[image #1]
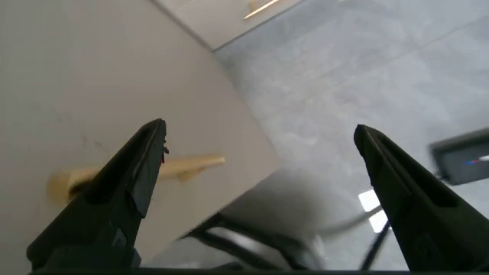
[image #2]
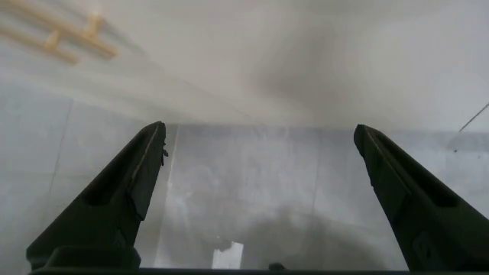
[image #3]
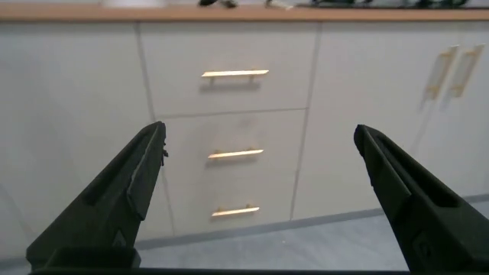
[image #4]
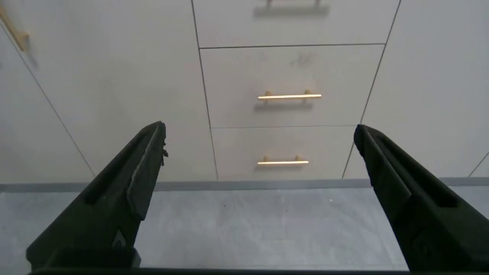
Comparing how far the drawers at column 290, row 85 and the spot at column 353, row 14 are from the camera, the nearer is the spot at column 353, row 14.
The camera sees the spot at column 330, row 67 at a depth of 590 mm.
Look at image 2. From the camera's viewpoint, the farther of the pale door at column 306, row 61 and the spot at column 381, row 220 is the spot at column 381, row 220.
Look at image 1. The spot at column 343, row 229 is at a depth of 729 mm.
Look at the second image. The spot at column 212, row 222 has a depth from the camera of 852 mm.
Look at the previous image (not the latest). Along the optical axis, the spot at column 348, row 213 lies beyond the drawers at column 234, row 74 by 402 mm.
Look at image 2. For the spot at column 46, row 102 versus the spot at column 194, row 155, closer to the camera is the spot at column 46, row 102.
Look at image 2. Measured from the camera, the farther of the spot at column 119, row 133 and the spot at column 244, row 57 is the spot at column 119, row 133.
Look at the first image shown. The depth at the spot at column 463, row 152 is 605 mm.
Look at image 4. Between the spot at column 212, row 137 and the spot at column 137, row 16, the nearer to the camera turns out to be the spot at column 137, row 16.
